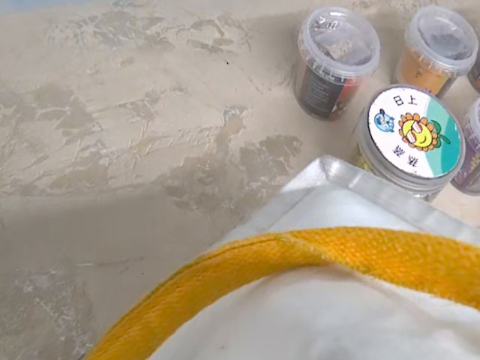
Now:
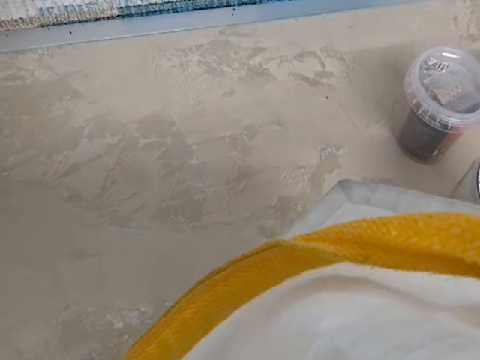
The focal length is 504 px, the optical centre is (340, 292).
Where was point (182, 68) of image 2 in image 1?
[76, 39]
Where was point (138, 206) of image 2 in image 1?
[39, 174]
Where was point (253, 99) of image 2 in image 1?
[151, 66]
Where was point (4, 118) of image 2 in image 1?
out of view
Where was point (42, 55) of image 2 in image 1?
out of view
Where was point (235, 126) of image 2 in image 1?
[135, 92]
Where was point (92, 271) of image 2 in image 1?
out of view
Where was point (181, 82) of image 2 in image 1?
[75, 52]
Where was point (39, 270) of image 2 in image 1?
out of view
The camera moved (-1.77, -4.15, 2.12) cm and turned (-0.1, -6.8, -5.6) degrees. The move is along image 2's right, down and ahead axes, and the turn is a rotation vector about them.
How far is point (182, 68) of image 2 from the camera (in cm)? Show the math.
Same point in image 1: (76, 39)
Lens distortion: small, but non-square pixels can throw off triangulation
Estimated depth ~ 42.2 cm
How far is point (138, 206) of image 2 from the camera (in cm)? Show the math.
Same point in image 1: (39, 174)
Lens distortion: small, but non-square pixels can throw off triangulation
Estimated depth ~ 37.2 cm
